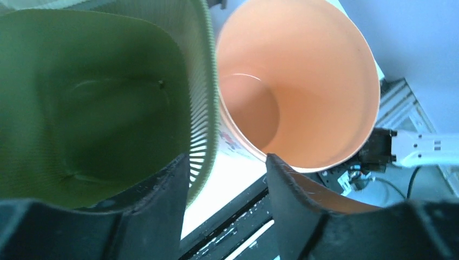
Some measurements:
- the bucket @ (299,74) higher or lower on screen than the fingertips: higher
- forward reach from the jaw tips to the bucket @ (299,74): 29 cm
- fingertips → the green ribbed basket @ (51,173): 37 cm
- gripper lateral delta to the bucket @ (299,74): 14 cm right
